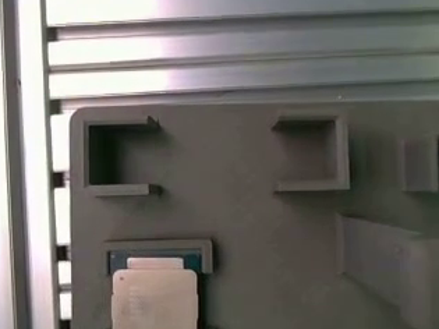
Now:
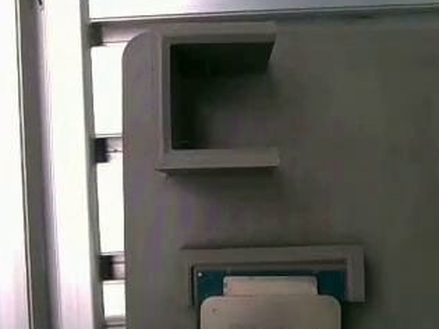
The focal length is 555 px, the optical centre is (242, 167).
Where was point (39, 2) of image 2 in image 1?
[19, 83]
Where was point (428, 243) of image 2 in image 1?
[259, 238]
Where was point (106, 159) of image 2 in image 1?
[62, 184]
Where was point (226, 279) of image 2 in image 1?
[129, 259]
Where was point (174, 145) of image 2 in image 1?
[91, 183]
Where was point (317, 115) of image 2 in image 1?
[190, 158]
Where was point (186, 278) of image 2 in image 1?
[105, 258]
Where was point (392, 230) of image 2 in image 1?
[237, 230]
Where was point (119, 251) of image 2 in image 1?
[67, 243]
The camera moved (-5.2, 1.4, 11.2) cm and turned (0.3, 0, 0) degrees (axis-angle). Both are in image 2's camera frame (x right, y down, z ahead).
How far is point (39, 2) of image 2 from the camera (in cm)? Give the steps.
Match in image 1: (19, 83)
Lens distortion: small
Without the rotation = (19, 83) rotated by (-0.3, 0, 0) degrees = (19, 86)
Disparity in y = 86 - 2 = 84 px
Pixels from centre = 86 - 167 = -81 px
Depth = (focal length × move down - pixels from centre × move ahead) / disparity = (555 × 1.4 - (-81) × 11.2) / 84 = (777 - (-907.2)) / 84 = 1684.2 / 84 = 20.1 cm
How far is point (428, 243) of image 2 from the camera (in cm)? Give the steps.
Match in image 1: (259, 238)
Lens distortion: small
Without the rotation = (259, 238) rotated by (-0.3, 0, 0) degrees = (259, 241)
Disparity in x = 259 - 428 = -169 px
Pixels from centre = 259 - 242 = 17 px
Depth = (focal length × move right - pixels from centre × move ahead) / disparity = (555 × (-5.2) - 17 × 11.2) / (-169) = (-2886 - 190.4) / (-169) = -3076.4 / (-169) = 18.2 cm
